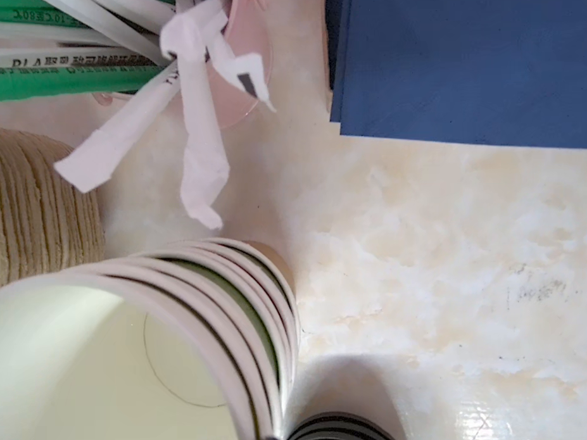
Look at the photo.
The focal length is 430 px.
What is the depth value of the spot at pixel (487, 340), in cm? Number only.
29.7
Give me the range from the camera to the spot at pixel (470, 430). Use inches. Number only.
11.8
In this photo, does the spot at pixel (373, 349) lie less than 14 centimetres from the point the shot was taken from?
No
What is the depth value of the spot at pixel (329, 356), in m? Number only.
0.305
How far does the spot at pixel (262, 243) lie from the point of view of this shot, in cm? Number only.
30.3
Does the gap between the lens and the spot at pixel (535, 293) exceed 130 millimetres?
Yes
